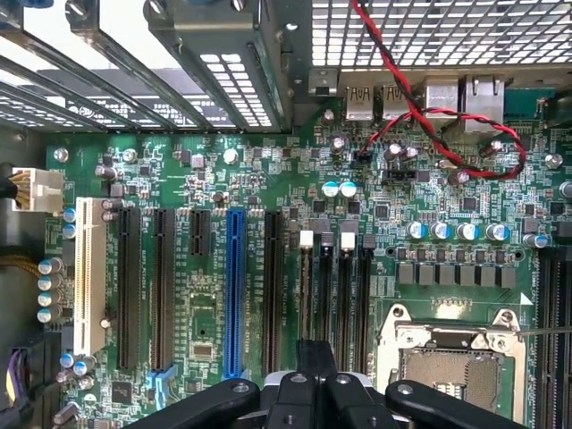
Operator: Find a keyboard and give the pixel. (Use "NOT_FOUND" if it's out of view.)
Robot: NOT_FOUND
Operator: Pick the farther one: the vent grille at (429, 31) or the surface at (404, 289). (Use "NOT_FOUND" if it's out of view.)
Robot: the surface at (404, 289)
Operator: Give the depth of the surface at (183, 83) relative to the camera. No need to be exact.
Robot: 13 centimetres
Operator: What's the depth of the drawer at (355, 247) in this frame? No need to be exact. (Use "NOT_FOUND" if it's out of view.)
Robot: NOT_FOUND
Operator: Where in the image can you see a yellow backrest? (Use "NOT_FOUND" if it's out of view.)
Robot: NOT_FOUND
